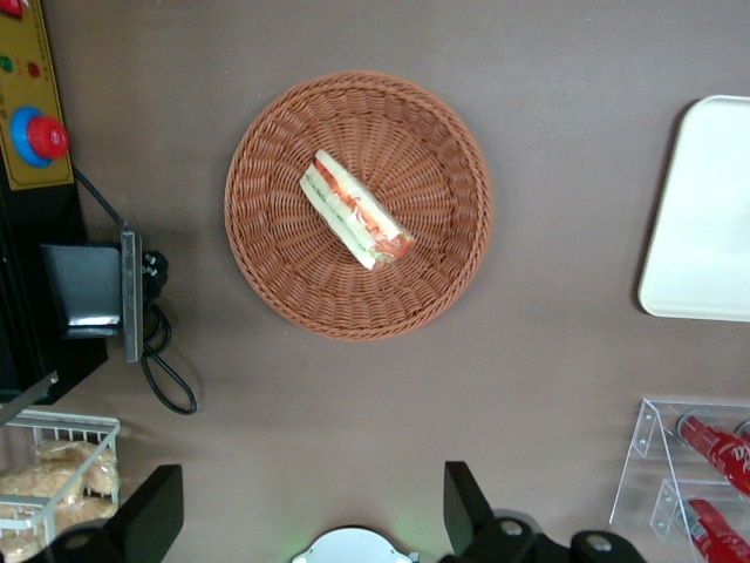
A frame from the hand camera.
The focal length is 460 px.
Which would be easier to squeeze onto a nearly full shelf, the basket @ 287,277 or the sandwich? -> the sandwich
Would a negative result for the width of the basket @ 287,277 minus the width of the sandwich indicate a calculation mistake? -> yes
